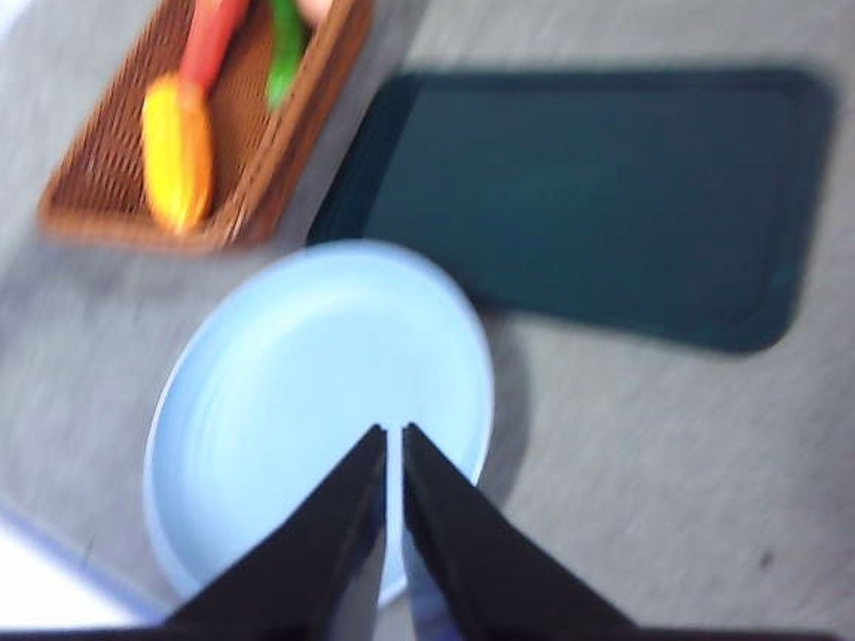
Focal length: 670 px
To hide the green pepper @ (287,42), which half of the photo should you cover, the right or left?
left

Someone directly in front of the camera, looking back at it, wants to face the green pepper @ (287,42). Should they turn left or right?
right

